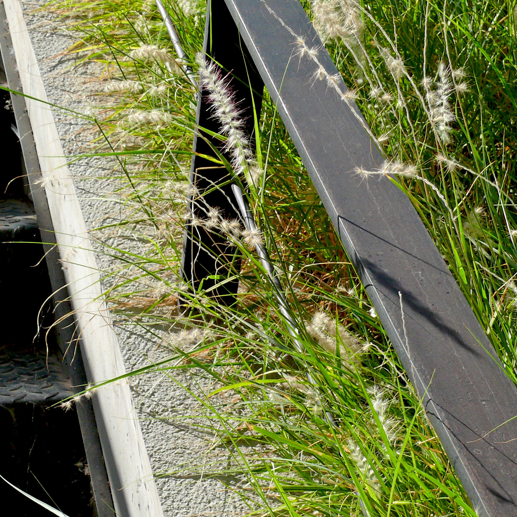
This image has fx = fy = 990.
The length of the feathery grass plume at (228, 119) is about 0.15 metres.
From the viewpoint of this photo, the thin metal rod at (310, 378) is 1.08 metres away.
Taking depth into account, the feathery grass plume at (228, 119) and the thin metal rod at (310, 378) are 0.29 metres apart.
